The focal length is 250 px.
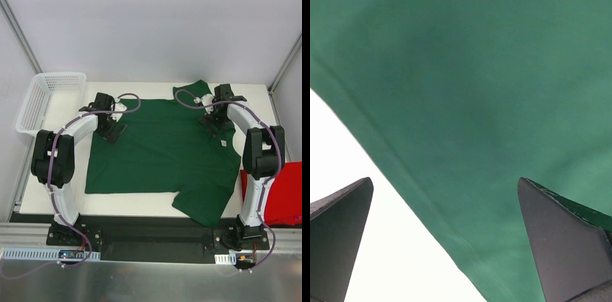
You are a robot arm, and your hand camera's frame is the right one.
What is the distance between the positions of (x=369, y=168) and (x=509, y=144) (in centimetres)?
11.7

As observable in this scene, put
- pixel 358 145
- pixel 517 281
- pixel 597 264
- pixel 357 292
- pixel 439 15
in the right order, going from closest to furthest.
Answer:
pixel 597 264 → pixel 439 15 → pixel 358 145 → pixel 517 281 → pixel 357 292

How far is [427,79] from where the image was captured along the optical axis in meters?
0.160

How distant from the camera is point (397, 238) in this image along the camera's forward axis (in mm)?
237

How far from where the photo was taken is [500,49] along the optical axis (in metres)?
0.144

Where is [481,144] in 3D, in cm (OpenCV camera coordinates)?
(1.4, -0.5, 17.4)

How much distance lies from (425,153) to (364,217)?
6.9cm

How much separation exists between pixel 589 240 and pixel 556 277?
33mm

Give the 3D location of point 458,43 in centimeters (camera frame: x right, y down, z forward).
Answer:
(-0.1, -6.3, 14.6)

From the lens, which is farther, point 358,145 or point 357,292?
point 357,292

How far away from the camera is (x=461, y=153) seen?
0.180m

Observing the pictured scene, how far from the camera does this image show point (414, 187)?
8.00 inches

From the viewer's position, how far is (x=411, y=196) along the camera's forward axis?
0.208m

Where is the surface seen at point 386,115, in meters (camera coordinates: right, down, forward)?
(-0.054, -0.026, 0.178)

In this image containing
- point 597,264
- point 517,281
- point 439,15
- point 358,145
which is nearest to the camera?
point 597,264

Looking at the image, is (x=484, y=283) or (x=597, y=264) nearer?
(x=597, y=264)

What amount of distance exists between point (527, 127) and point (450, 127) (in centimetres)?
5.1

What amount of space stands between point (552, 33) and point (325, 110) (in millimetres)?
166

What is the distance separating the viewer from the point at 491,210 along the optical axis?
0.648 feet

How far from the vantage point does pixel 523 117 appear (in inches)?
6.30

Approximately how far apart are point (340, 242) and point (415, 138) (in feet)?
0.307

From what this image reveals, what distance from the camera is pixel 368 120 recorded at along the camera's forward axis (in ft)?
0.598

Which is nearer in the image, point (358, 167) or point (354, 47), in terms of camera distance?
point (354, 47)
